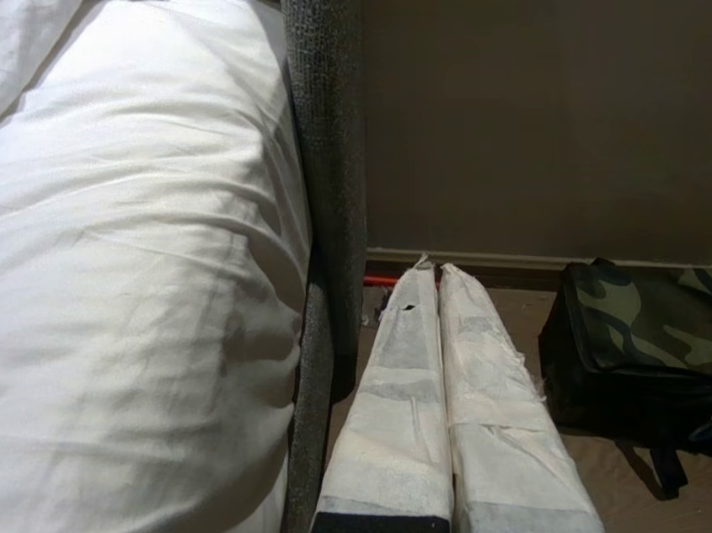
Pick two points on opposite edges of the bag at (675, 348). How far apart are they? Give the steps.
Real size ≈ 33.5 cm
Opposite edges: (664, 497), (682, 268)
Size in pixels = √((682 - 664)² + (497 - 268)²) = 230 px
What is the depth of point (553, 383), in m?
0.856
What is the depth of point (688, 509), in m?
0.767
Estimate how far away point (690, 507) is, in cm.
76.7
